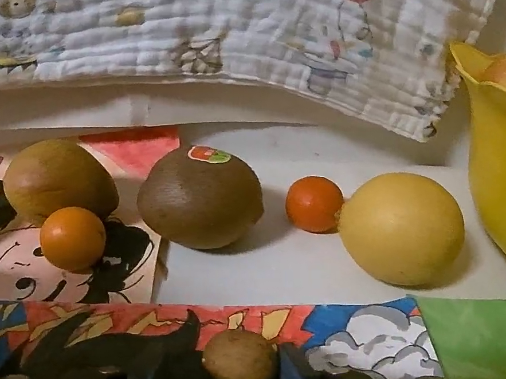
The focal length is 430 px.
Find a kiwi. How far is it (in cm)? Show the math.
Pixel: (200, 196)
Opposite edges: (147, 178), (259, 218)
Span in the image = sqrt((259 - 147)^2 + (218 - 178)^2) = 119 px
Real span: about 6.3 cm
Distance from the camera = focal length * real span / span in the image = 430 * 6.3 / 119 = 22.8 cm
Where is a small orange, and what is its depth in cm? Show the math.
Pixel: (315, 198)
Opposite edges: (305, 230), (321, 177)
Span in the image = sqrt((321 - 305)^2 + (230 - 177)^2) = 55 px
Real span: about 3.2 cm
Distance from the camera = focal length * real span / span in the image = 430 * 3.2 / 55 = 25.0 cm
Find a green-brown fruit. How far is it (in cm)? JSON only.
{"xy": [51, 175], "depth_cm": 22.5}
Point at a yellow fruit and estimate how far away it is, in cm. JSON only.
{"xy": [401, 224], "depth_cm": 18.3}
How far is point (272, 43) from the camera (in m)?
0.24
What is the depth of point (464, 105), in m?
0.26
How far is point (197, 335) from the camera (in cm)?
18.2
